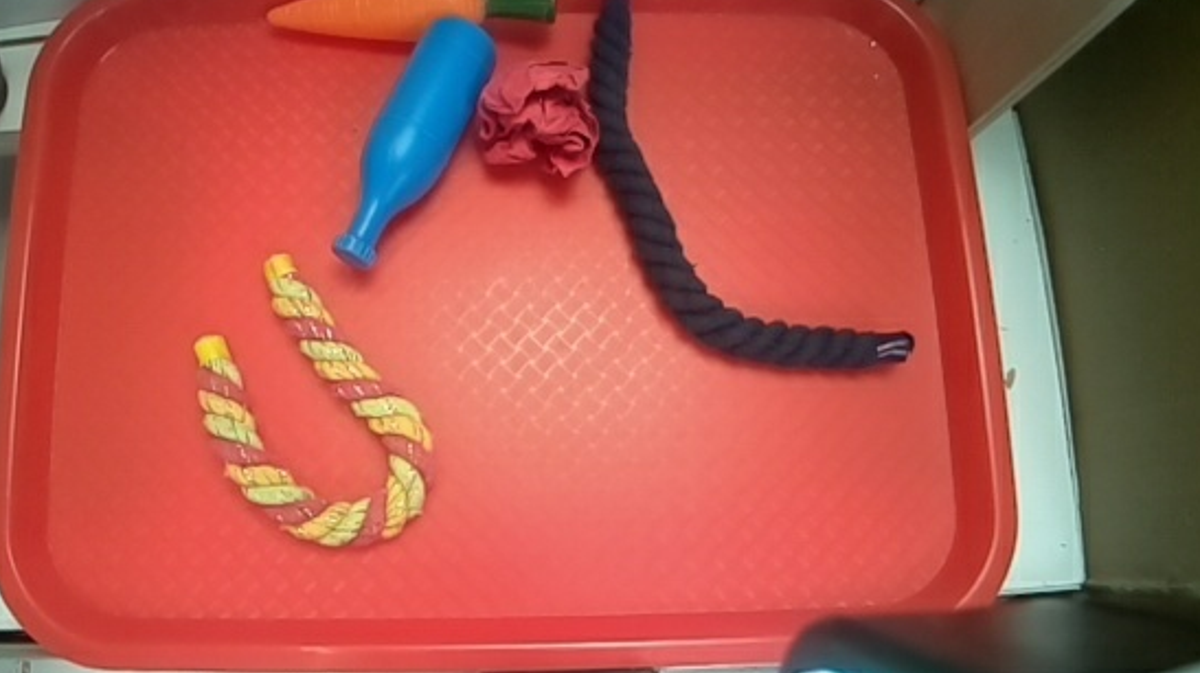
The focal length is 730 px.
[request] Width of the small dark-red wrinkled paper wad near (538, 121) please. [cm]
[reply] 4.6 centimetres.
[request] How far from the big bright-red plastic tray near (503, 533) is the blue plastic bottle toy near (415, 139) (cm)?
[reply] 15.7 centimetres.
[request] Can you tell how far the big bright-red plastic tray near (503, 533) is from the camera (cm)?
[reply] 28.3 centimetres.
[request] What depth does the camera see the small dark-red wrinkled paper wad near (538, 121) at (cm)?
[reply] 27.6 centimetres.
